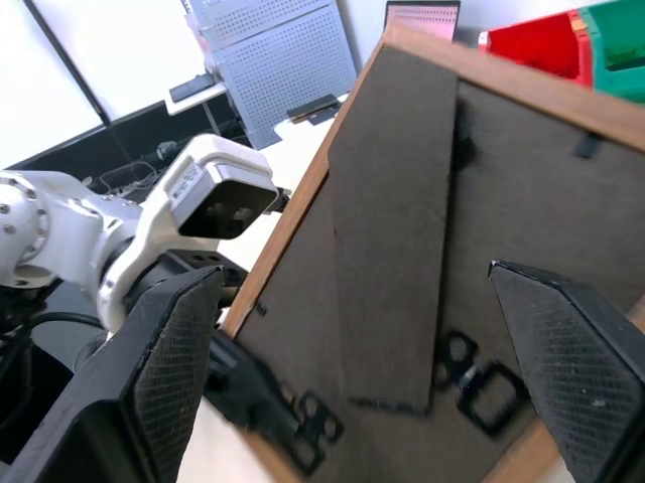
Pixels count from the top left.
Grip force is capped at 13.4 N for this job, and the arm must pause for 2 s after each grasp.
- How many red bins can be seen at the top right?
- There is one red bin.
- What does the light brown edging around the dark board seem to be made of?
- It seems to be made of wood.
- Which has the larger distance to the camera, the surface at x=237, y=207 or the spot near x=392, y=230?
- the surface at x=237, y=207
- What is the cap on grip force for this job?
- 13.4 N
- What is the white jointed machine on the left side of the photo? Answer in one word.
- Robot
